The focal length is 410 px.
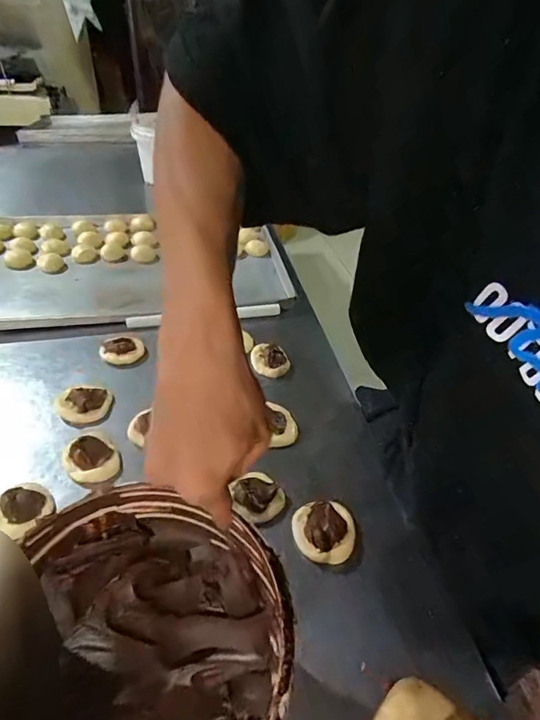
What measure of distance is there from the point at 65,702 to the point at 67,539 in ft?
0.367

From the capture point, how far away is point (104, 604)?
0.333 metres

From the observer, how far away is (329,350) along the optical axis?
27.95 inches

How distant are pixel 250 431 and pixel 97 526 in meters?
0.202

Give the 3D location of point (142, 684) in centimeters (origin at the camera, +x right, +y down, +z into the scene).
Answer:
(-9.8, 24.8, 31.7)

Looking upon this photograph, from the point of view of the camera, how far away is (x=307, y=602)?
0.453 meters

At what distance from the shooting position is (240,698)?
0.311 metres

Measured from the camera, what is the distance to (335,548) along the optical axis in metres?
0.468

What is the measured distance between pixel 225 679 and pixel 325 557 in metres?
0.171

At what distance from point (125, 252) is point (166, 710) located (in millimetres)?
900

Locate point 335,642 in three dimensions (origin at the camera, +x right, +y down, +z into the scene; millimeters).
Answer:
(68, 289, 425)

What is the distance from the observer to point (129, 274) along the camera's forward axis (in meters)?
0.843

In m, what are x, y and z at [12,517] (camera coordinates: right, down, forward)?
(-0.298, 0.181, 0.478)

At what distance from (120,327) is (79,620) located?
53.7 cm

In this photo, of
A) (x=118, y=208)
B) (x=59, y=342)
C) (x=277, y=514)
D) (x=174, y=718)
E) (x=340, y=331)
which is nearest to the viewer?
(x=174, y=718)

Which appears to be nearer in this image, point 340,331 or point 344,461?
point 344,461

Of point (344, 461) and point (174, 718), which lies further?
point (344, 461)

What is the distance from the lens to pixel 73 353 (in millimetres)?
706

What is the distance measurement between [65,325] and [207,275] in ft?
1.996

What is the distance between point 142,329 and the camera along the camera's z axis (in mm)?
768

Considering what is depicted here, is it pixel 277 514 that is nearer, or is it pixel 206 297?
pixel 206 297

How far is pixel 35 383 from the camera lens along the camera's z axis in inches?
25.73

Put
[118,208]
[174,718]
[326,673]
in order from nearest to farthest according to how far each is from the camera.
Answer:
1. [174,718]
2. [326,673]
3. [118,208]
